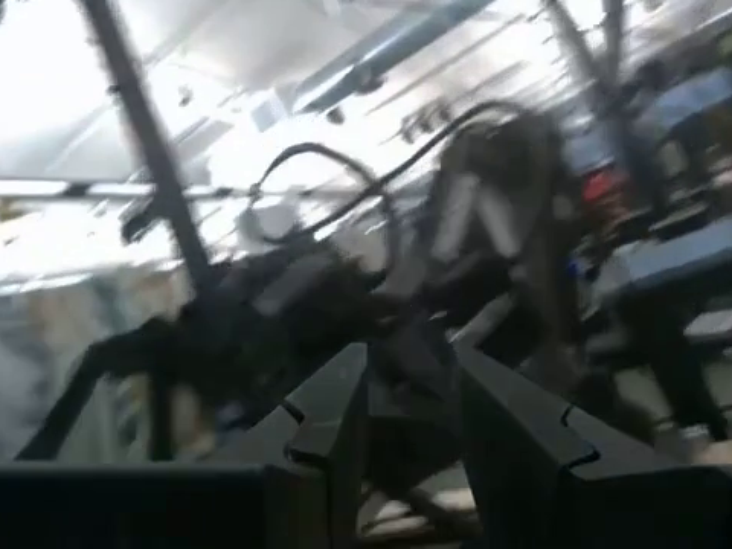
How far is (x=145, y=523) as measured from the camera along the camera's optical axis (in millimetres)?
36

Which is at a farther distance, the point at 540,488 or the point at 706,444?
the point at 706,444

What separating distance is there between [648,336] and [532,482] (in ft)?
2.926

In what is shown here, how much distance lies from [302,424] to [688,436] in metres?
0.625

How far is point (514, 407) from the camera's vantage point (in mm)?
74

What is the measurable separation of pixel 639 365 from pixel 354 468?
0.923 metres

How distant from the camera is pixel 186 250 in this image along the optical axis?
583 millimetres

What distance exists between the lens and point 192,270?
581 millimetres

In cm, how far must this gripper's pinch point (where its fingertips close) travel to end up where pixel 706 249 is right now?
99.1

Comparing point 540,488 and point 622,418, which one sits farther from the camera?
point 622,418

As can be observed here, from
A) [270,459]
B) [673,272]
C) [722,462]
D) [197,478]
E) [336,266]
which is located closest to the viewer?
[197,478]

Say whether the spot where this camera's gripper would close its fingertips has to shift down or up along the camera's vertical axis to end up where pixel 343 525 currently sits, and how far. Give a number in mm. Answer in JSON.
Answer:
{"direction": "down", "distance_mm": 18}

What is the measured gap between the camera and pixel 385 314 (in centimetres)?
27.1

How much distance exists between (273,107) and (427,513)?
3901 millimetres

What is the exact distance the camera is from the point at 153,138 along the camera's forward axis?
1.931ft

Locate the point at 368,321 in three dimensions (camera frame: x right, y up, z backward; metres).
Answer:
(0.001, -0.025, -0.266)

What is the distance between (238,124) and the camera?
159.26 inches

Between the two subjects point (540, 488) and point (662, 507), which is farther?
point (540, 488)

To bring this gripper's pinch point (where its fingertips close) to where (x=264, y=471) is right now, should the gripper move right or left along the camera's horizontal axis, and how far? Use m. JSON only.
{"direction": "left", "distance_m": 0.017}

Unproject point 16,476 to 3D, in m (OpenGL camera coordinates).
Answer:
(-0.025, -0.015, -0.035)

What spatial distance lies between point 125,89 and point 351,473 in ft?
2.067

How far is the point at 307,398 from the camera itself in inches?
3.04

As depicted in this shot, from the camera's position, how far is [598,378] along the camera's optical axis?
1.402ft

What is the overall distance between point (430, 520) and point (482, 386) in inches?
19.78

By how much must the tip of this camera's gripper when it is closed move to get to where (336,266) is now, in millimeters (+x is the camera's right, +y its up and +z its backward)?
(-26, 24, -153)

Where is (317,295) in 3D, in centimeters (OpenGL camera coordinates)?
(-2.5, -1.1, -25.8)

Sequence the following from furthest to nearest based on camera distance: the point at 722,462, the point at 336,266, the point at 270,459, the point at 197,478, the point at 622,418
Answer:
the point at 722,462
the point at 622,418
the point at 336,266
the point at 270,459
the point at 197,478
